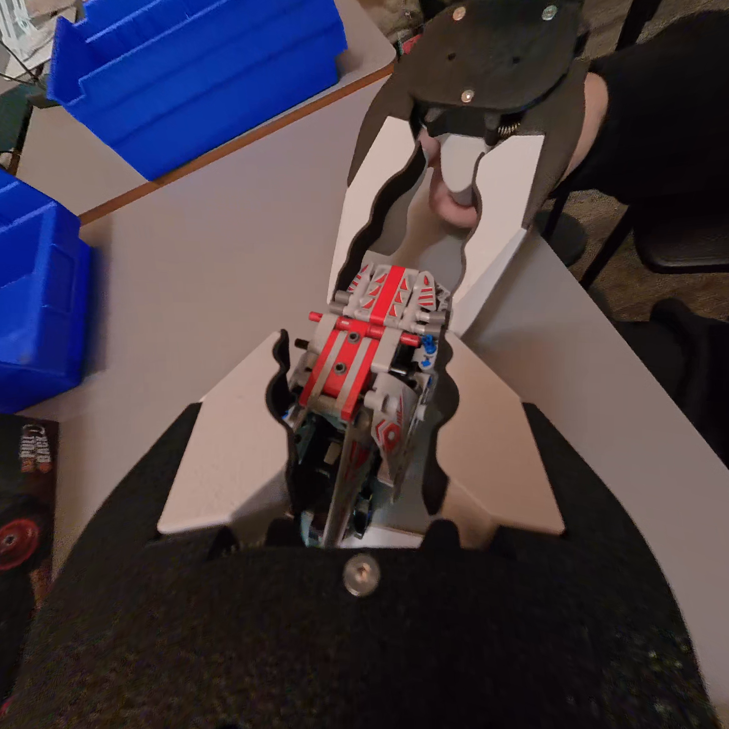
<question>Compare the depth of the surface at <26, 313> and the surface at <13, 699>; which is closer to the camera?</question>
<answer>surface at <13, 699></answer>
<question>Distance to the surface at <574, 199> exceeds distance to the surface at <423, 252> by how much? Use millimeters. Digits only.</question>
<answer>840</answer>
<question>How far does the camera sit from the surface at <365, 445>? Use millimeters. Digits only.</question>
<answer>136</answer>
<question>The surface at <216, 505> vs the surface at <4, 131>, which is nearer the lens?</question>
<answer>surface at <216, 505></answer>
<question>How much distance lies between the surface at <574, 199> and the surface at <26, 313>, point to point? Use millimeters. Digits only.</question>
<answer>1460</answer>
